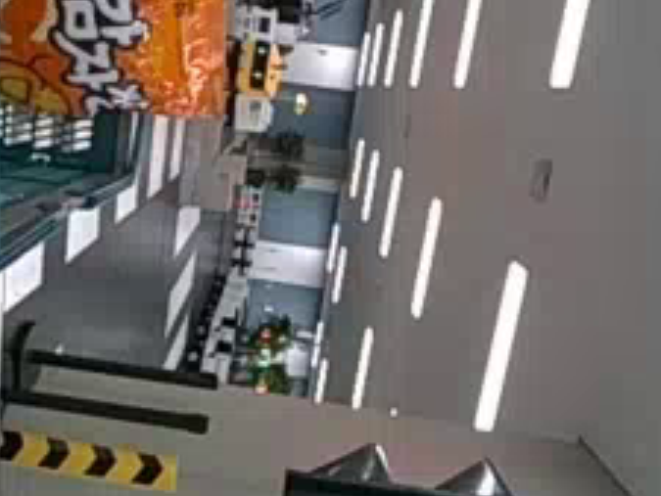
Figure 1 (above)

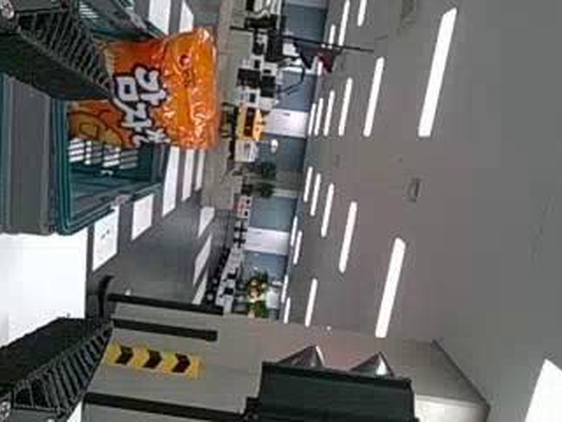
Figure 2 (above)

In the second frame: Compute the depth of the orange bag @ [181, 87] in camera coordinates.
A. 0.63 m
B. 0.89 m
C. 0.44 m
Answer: C
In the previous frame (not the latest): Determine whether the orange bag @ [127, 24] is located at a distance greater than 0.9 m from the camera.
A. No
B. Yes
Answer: A
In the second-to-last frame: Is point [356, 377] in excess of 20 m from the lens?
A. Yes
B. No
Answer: B
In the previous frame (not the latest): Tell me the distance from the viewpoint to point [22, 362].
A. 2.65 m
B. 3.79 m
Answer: A
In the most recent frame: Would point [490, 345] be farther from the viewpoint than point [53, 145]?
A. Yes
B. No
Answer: A
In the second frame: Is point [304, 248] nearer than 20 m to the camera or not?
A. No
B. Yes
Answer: B
